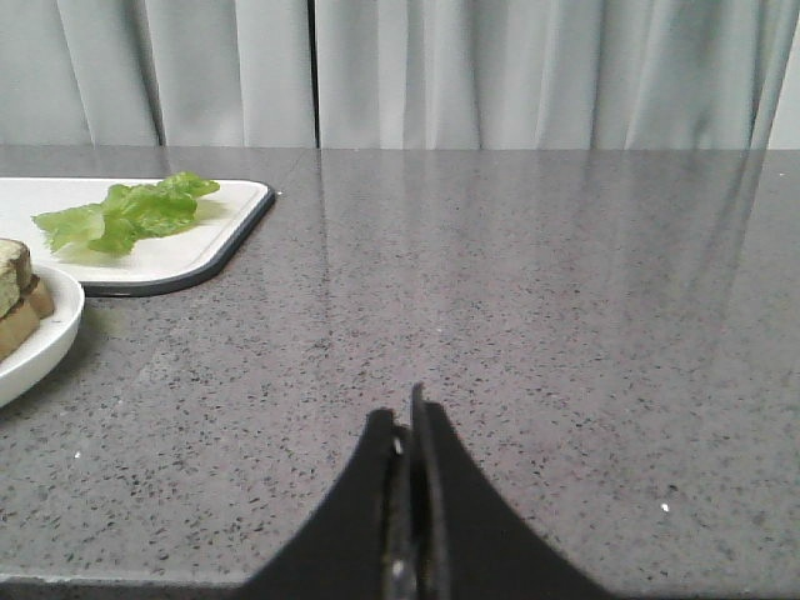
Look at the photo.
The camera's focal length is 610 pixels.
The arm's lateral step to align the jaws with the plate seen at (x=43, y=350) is 16 cm to the left.
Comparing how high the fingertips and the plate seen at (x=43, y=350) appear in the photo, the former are lower.
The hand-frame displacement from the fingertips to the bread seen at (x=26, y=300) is 20 cm to the left, 5 cm down and 20 cm forward.
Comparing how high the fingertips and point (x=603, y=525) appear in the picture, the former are higher.
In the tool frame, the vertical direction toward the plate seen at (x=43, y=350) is down.
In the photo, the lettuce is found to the left of the gripper.
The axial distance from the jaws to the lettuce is 35 cm.
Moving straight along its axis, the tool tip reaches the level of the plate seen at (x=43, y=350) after 15 cm.
